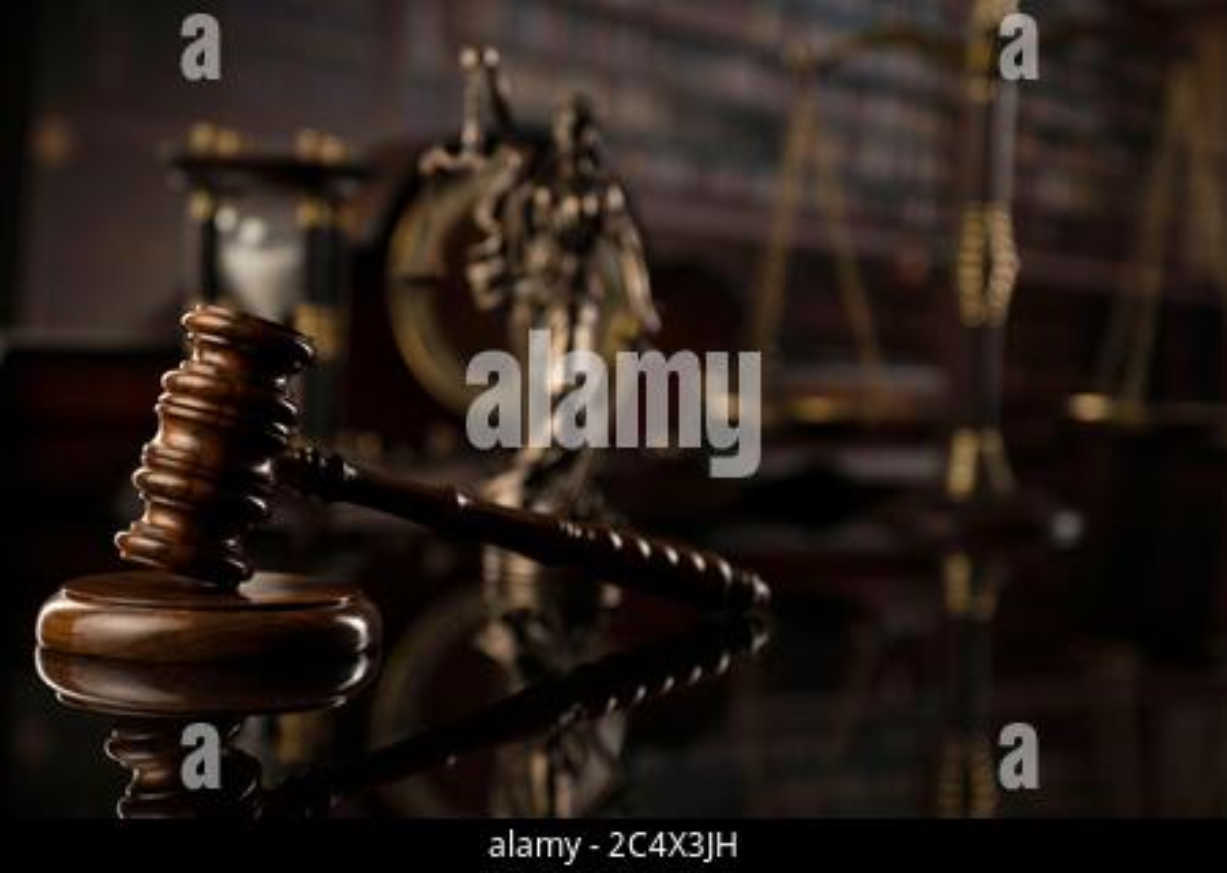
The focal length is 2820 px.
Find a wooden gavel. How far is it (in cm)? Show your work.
Pixel: (254, 459)
Edges: (162, 432), (767, 596)
Span in pixels = √((767 − 162)² + (596 − 432)²) = 627 px
Actual span ≈ 19.2 cm
Distance from the camera = focal length × actual span / span in pixels = 2820 × 19.2 / 627 = 86.4 cm
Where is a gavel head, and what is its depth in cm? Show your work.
Pixel: (216, 446)
Edges: (178, 574), (254, 317)
Span in pixels = √((254 − 178)² + (574 − 317)²) = 268 px
Actual span ≈ 8.1 cm
Distance from the camera = focal length × actual span / span in pixels = 2820 × 8.1 / 268 = 85.2 cm
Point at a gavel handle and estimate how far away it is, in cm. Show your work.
Pixel: (533, 536)
Edges: (282, 465), (767, 596)
Span in pixels = √((767 − 282)² + (596 − 465)²) = 502 px
Actual span ≈ 17.4 cm
Distance from the camera = focal length × actual span / span in pixels = 2820 × 17.4 / 502 = 97.7 cm
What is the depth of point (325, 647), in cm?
86.7
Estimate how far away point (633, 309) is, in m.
1.243
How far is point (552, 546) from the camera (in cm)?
97.6
